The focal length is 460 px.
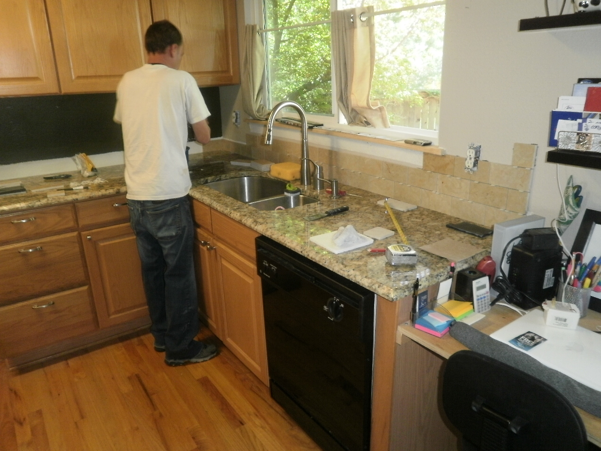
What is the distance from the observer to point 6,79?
2.27 metres

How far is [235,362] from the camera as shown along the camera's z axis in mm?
2447

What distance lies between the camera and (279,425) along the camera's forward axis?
2.02 m

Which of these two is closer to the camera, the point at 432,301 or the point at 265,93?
the point at 432,301

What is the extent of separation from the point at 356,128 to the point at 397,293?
123 centimetres

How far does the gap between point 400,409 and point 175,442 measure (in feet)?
3.38

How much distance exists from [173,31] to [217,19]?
81cm

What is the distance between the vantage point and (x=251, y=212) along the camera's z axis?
1979 millimetres

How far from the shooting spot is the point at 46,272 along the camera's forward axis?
93.3 inches

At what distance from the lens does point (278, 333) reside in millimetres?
1890

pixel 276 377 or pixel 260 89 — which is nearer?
pixel 276 377

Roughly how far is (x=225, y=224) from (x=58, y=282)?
102 centimetres

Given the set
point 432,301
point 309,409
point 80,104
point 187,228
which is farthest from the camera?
point 80,104

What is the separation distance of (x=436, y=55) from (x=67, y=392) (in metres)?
2.34

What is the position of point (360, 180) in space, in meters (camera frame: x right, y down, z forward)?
(0.30, -0.23, 2.30)

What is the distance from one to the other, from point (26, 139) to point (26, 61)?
537 mm

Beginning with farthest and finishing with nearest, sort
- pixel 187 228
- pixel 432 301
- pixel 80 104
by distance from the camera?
pixel 80 104 → pixel 187 228 → pixel 432 301

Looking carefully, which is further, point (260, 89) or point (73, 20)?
point (260, 89)

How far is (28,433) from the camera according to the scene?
202 centimetres

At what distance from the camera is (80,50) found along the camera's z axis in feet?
7.88

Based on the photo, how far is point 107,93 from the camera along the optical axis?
2832mm

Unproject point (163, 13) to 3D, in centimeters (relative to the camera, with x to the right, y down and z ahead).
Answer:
(-77, -120, 259)

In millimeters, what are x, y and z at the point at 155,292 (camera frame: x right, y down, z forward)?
(-774, 356, 2438)
